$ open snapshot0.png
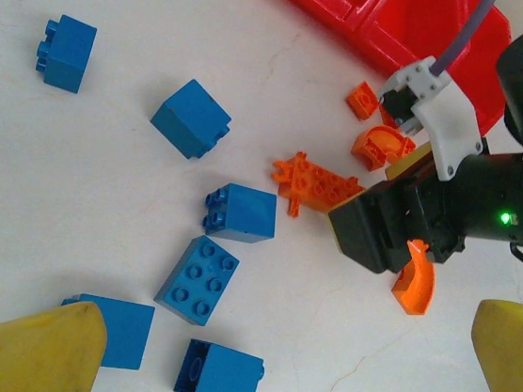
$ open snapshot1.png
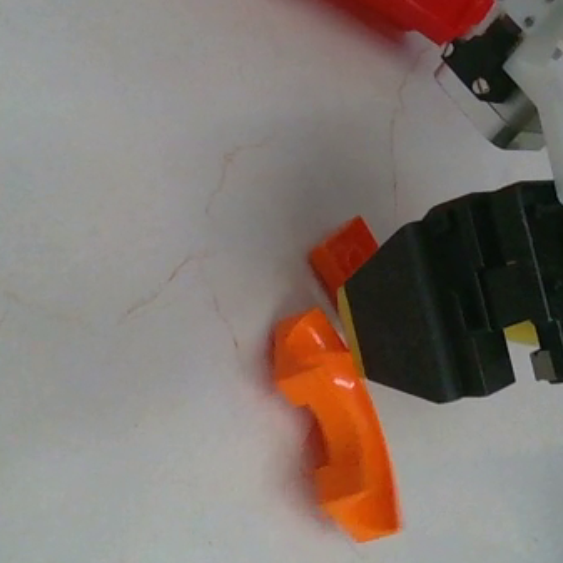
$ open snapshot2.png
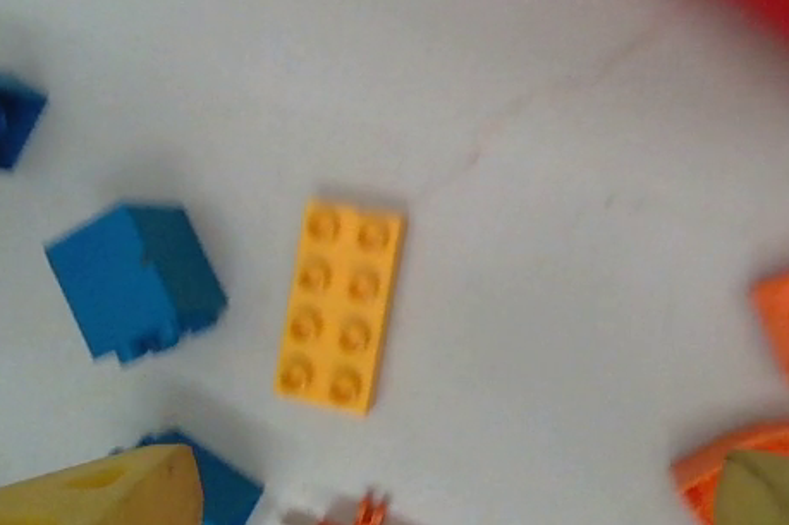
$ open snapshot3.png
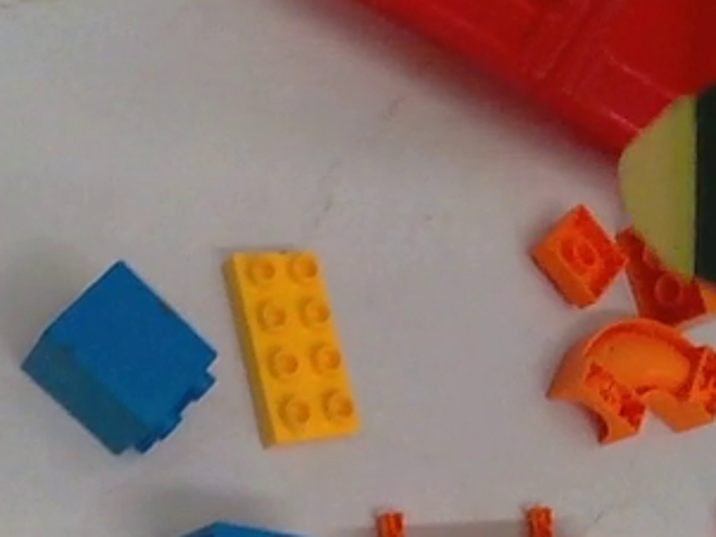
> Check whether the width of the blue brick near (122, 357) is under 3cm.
No.
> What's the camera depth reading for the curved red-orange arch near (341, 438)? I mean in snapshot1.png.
About 24cm.
